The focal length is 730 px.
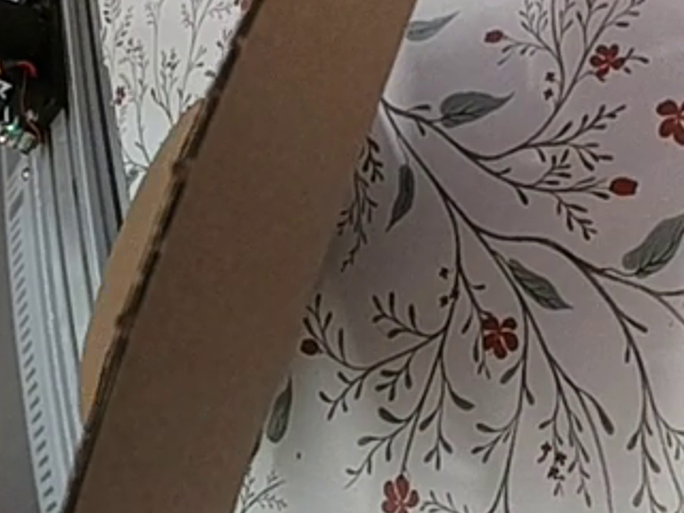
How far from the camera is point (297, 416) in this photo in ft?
1.004

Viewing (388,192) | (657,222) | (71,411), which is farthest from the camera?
(71,411)

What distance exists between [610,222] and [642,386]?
0.178 ft

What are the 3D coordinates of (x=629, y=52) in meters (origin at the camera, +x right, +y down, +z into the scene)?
(0.099, -0.071, 0.232)

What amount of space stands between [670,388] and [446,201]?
0.110 meters

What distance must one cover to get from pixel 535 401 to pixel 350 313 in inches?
3.56

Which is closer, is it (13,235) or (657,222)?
(657,222)

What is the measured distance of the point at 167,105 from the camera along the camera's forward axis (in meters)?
0.420

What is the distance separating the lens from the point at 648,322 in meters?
0.213

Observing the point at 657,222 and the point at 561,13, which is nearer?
the point at 657,222

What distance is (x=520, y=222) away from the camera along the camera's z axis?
0.251 meters

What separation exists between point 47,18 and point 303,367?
0.429m

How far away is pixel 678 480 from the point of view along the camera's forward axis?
19.6 centimetres

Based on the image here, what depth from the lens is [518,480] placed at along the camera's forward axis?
0.233m

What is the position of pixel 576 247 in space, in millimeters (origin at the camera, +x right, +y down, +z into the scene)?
(78, -4, 234)

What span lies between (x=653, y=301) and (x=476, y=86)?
10.9cm

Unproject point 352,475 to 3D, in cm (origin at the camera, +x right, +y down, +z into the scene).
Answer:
(0.5, 8.7, 28.0)

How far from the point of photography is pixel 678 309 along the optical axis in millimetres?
207

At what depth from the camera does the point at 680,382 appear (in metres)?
0.202

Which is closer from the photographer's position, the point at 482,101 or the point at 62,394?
the point at 482,101

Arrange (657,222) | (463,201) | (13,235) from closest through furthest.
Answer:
(657,222), (463,201), (13,235)

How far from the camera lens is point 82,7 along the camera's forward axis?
21.33 inches

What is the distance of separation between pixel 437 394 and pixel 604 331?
6.8 centimetres
